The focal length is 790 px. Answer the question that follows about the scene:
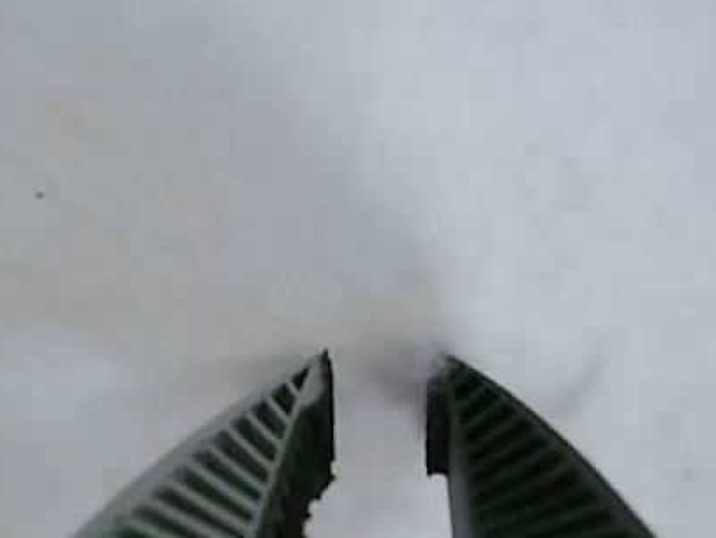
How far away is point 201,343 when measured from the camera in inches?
4.87

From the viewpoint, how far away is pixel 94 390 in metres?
0.127

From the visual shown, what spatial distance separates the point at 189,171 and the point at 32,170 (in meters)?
0.023

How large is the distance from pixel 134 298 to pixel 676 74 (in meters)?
0.085

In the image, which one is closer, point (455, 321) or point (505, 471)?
point (505, 471)

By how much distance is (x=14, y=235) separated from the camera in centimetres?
12.0

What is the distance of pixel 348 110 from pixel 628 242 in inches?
1.78

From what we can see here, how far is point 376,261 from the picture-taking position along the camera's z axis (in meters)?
0.118

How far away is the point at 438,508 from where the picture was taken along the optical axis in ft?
0.429

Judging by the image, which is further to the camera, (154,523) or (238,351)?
(238,351)

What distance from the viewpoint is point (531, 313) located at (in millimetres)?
120

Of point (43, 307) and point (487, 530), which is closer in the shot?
point (487, 530)

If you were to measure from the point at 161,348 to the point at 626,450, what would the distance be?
0.075 meters

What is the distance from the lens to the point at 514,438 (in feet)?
0.341

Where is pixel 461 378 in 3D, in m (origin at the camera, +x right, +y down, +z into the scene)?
(0.015, 0.016, 0.117)

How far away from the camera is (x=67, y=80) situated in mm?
112

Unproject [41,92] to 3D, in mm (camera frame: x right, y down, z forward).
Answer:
(-44, -25, 113)

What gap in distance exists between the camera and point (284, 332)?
0.122 m

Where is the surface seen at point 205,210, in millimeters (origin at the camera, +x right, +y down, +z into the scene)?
(-22, -9, 117)

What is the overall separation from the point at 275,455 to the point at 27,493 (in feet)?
0.184
